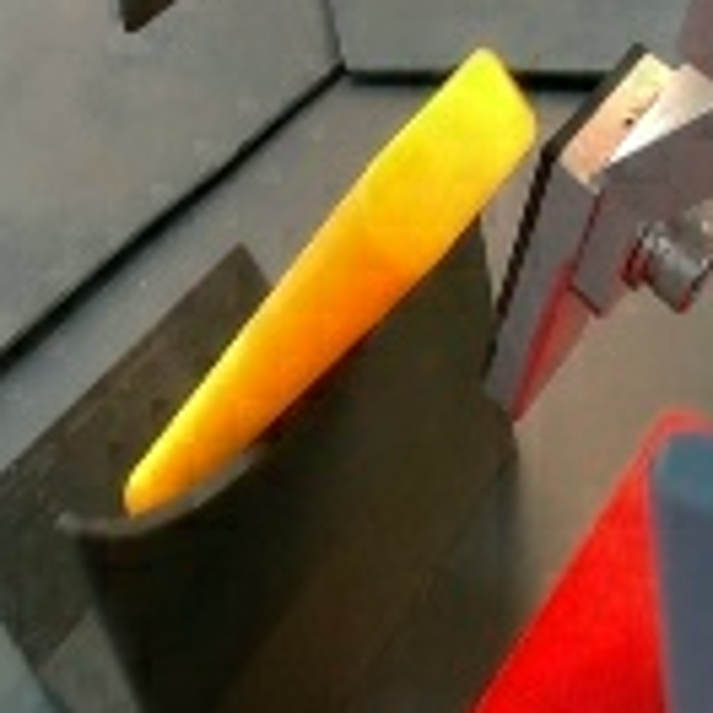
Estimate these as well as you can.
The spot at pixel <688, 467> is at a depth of 79 mm.
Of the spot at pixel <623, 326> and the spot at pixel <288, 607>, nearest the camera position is the spot at pixel <288, 607>.
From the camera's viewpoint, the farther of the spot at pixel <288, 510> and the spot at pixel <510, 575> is the spot at pixel <510, 575>.
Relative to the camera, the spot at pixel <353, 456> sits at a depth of 192 mm.
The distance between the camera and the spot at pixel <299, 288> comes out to 144 mm.
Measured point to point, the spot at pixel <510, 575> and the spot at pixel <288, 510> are 66 mm apart.
